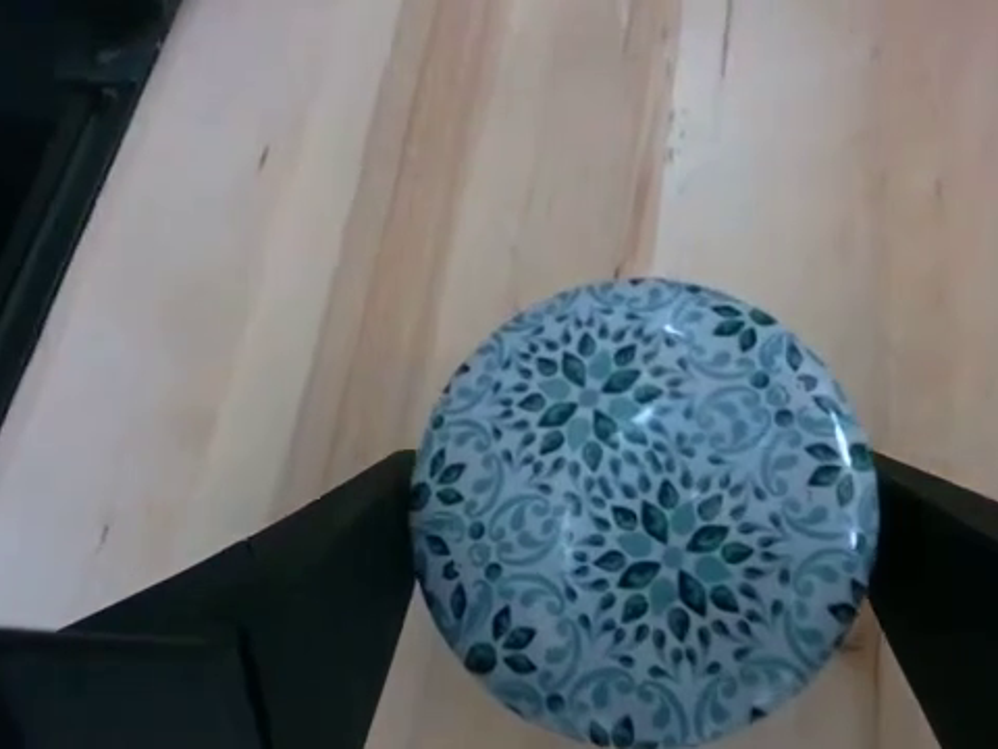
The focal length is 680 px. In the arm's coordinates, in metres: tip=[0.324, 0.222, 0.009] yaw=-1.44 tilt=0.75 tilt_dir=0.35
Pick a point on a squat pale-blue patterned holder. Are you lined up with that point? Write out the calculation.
Squat pale-blue patterned holder: at (643, 500)
Spot straight below the gripper: (649, 488)
Gap right in the picture ≈ 0.001 m
Gap up in the picture ≈ -0.005 m
Picture right, in the arm's axes = (cos(yaw), sin(yaw)) = (cos(-1.44), sin(-1.44)) = (0.130, -0.991)
Picture up, in the arm's axes = (-sin(yaw), cos(yaw)) = (0.991, 0.130)
Move = gap right × picture right + gap up × picture up = 0.001 × (0.130, -0.991) + (-0.005) × (0.991, 0.130) = (-0.005, -0.002) m
Goal = tip + move = (0.324, 0.222) + (-0.005, -0.002) = (0.319, 0.220) m
Length of the move = √((-0.005)² + (-0.002)²) = 0.005 m
Lined up (within 0.02 m)? 0.005 < 0.02, so yes
